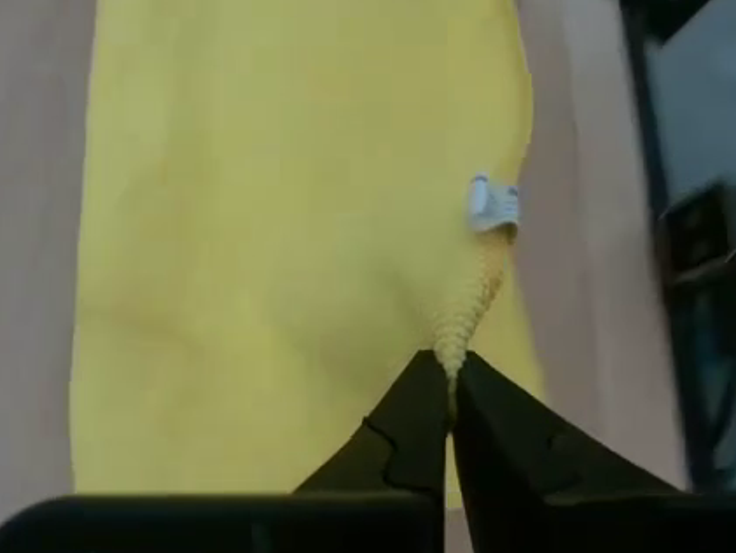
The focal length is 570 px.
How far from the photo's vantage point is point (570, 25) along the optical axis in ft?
1.18

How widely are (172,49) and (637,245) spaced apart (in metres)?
0.26

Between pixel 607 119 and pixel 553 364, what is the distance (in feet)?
0.54

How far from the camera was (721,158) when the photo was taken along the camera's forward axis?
373 millimetres

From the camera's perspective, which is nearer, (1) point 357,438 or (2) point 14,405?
(1) point 357,438

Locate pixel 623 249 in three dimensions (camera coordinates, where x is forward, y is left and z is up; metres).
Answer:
(0.302, -0.139, 0.015)

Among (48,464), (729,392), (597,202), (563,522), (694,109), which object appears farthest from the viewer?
(694,109)

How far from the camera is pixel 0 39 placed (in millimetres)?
253

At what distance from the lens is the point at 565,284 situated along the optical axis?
0.28 metres

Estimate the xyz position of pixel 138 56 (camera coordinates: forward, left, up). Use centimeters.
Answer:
(26.0, 10.3, 9.9)

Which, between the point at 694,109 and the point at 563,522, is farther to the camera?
the point at 694,109

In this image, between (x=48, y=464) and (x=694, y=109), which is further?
(x=694, y=109)

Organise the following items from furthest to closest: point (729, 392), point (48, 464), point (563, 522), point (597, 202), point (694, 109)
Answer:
point (694, 109) > point (597, 202) > point (729, 392) > point (48, 464) > point (563, 522)

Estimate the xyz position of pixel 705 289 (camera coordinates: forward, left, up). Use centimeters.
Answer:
(27.4, -16.9, -0.7)

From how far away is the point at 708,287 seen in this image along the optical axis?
0.27 metres

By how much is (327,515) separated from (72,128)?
0.26 metres

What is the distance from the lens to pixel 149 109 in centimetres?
25.0

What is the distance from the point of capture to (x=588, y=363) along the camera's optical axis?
269 mm

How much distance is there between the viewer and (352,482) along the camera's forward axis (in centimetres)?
6.0

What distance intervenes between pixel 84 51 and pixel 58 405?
0.519 feet

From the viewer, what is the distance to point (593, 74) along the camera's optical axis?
1.140 ft

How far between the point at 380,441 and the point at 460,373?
0.094ft

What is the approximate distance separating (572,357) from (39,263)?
0.767 ft
